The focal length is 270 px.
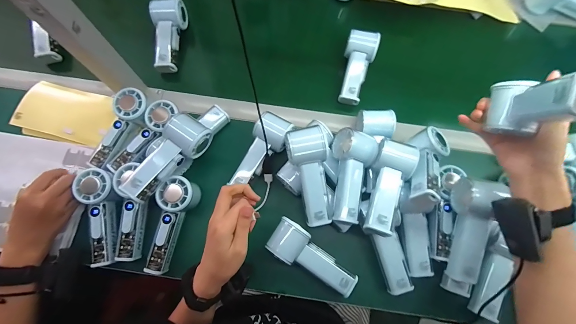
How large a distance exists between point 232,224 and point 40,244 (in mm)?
329

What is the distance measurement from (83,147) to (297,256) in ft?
1.467

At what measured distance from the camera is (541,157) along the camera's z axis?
0.316 metres

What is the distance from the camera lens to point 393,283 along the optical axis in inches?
16.44

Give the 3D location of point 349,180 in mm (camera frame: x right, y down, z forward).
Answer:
(98, 30, 424)

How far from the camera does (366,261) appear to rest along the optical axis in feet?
1.470

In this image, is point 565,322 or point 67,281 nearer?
point 565,322

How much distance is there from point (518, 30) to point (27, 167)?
1.126m

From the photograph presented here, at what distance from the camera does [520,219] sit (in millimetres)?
307

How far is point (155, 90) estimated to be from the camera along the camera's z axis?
21.16 inches

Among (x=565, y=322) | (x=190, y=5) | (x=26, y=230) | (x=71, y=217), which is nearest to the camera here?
(x=565, y=322)

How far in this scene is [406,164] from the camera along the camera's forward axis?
410 mm

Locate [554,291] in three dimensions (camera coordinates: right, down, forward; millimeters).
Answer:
(306, 148, 305)

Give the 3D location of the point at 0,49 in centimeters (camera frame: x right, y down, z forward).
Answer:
(-88.7, -34.6, 82.1)

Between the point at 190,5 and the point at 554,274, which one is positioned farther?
the point at 190,5

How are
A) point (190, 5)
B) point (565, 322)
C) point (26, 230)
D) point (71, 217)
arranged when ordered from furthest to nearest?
point (190, 5)
point (71, 217)
point (26, 230)
point (565, 322)

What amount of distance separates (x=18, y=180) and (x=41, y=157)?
5.6 centimetres

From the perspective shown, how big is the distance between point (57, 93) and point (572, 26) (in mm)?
1143

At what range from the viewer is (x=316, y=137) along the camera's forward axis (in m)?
0.392

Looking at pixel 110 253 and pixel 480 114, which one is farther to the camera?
pixel 110 253

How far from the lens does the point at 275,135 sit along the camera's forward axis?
46.7 cm

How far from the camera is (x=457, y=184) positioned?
1.375 ft

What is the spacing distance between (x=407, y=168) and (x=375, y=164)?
47mm
